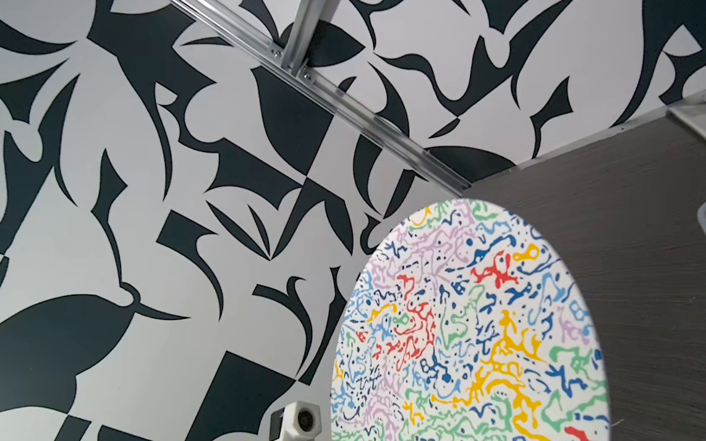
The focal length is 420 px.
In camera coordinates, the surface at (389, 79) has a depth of seventy-two centimetres.
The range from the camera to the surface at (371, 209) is eighty-three centimetres.
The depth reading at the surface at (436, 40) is sixty centimetres.
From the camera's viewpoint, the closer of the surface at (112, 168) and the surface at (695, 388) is the surface at (695, 388).
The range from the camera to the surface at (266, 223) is seventy-six centimetres.
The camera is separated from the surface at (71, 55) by sixty-nine centimetres.
